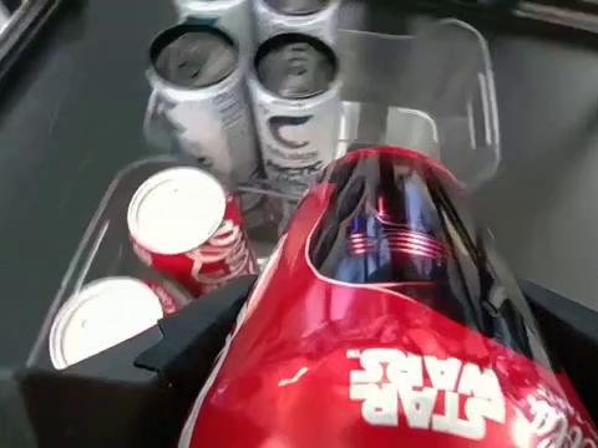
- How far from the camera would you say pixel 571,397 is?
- About 2.2 in
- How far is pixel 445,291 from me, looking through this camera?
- About 2.6 in
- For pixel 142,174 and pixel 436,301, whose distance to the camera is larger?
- Pixel 142,174
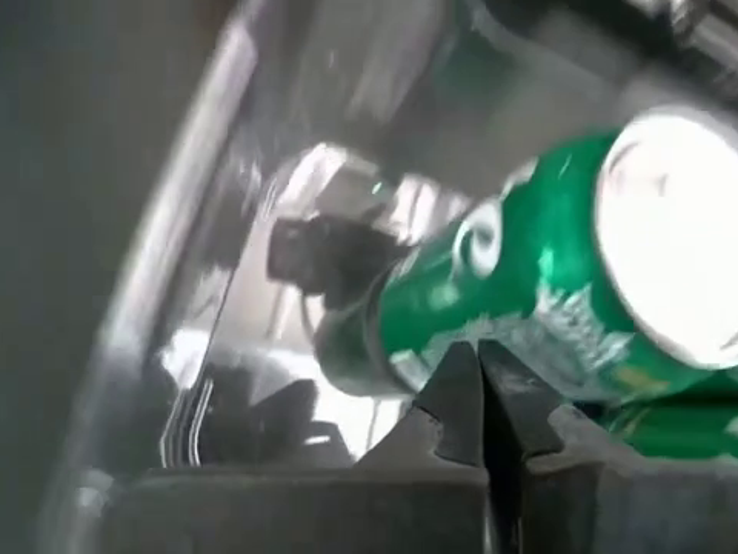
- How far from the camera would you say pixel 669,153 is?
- About 3.6 in
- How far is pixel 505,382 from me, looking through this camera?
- About 3.1 in
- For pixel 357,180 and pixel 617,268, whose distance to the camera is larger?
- Pixel 357,180
